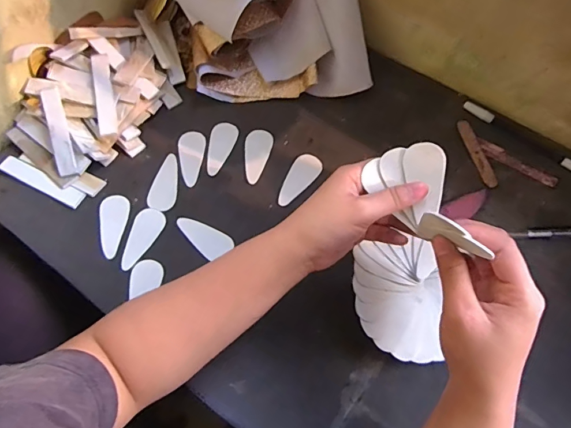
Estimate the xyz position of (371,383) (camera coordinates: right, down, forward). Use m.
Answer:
(0.081, 0.161, 0.401)

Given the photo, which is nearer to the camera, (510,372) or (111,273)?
(510,372)

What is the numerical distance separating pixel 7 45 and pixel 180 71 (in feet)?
0.614

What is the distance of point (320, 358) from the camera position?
418 mm

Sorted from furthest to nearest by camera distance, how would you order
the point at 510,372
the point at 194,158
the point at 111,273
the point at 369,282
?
the point at 194,158 → the point at 111,273 → the point at 369,282 → the point at 510,372

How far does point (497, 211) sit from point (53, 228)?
0.484 m

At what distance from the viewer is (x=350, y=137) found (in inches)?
19.85

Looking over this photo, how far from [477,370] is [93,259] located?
369 millimetres

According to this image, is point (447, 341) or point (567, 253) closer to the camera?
point (447, 341)

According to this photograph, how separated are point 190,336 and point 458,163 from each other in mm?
350

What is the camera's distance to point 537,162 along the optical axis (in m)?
0.479

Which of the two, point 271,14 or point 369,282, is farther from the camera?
point 271,14

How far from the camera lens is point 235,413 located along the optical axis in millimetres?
390

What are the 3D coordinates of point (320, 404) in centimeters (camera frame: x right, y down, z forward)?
(3.2, 18.0, 40.0)

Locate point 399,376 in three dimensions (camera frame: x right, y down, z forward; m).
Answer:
(0.107, 0.153, 0.400)

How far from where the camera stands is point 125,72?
0.484 metres

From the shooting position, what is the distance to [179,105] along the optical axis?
0.510 meters

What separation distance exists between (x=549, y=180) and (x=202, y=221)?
392mm

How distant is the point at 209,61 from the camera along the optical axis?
0.507 m

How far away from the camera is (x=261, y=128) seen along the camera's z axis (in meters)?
0.499

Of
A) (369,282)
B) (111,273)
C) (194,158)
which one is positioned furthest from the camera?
(194,158)

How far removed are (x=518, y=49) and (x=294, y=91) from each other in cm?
24.4

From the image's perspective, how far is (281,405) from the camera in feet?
1.310
